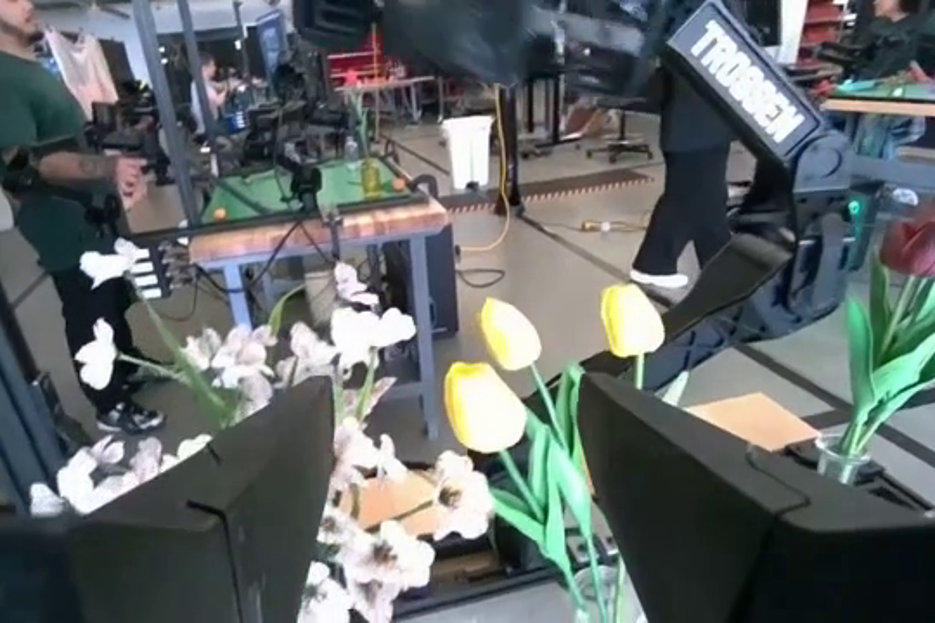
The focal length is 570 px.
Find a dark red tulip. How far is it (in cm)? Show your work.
Pixel: (915, 251)
Edges: (915, 218), (915, 276)
Size in pixels = 276 − 218 = 58 px
Real size ≈ 3.8 cm
Depth = focal length × real size ÷ size in pixels = 570 × 3.8 ÷ 58 = 37.3 cm
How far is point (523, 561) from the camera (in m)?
0.507
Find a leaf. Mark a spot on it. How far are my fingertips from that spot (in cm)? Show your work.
Where the fingertips would meet: pixel (450, 402), depth ≈ 10.9 cm
Leaf: pixel (861, 346), depth ≈ 40.1 cm
Forward = object depth − fingertip depth = 40.1 − 10.9 = 29.2 cm
Right of the fingertips ≈ 32.4 cm
Down from the fingertips ≈ 1.1 cm
Straight-line distance = √(forward² + right² + down²) = √(29.2² + 32.4² + 1.1²) = 43.6 cm
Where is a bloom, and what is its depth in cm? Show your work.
Pixel: (485, 409)
Edges: (470, 363), (499, 450)
Size in pixels = √((499 − 470)² + (450 − 363)²) = 92 px
Real size ≈ 4.2 cm
Depth = focal length × real size ÷ size in pixels = 570 × 4.2 ÷ 92 = 26.0 cm
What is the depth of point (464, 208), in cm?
410.0
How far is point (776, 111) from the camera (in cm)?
35.6
